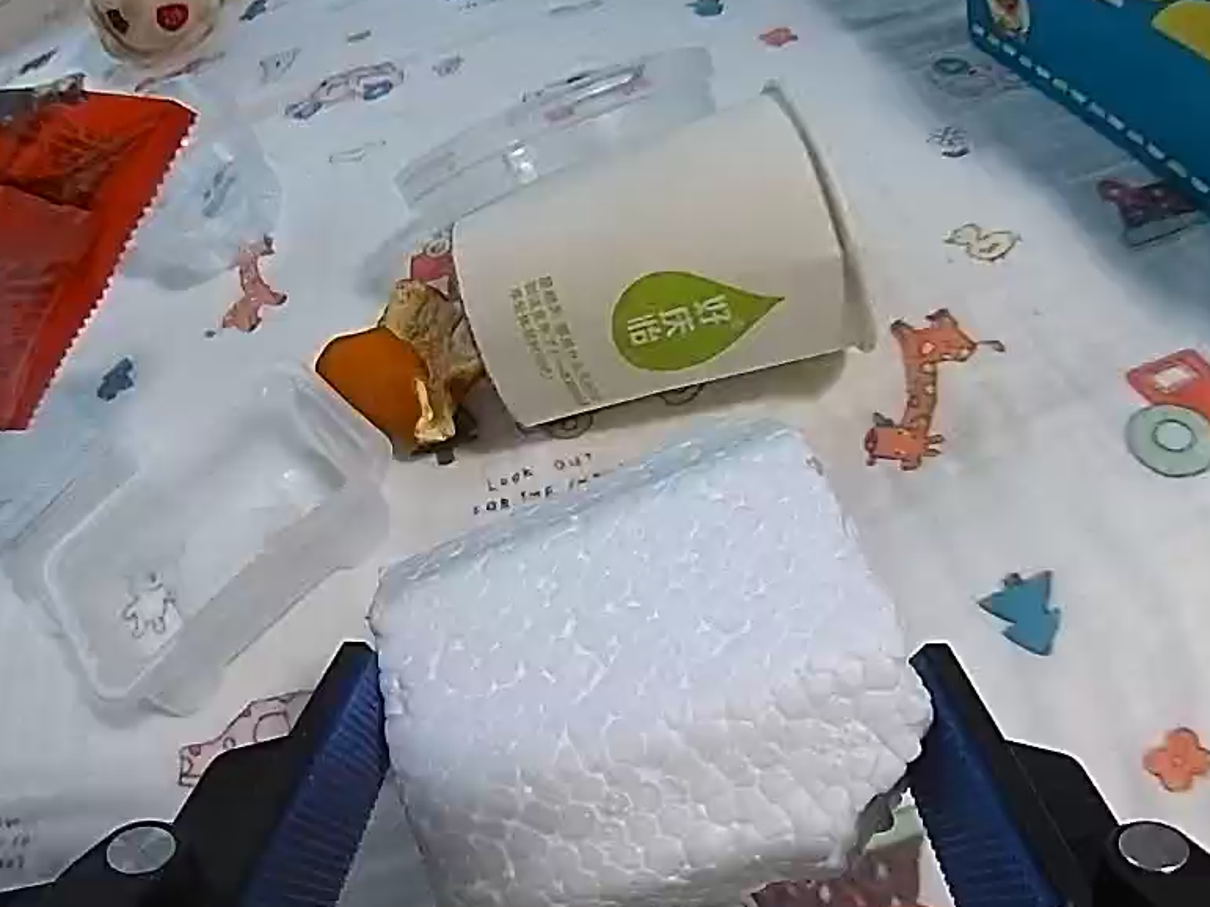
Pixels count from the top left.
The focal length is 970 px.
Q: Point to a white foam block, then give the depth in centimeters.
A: <642, 684>, 10.5 centimetres
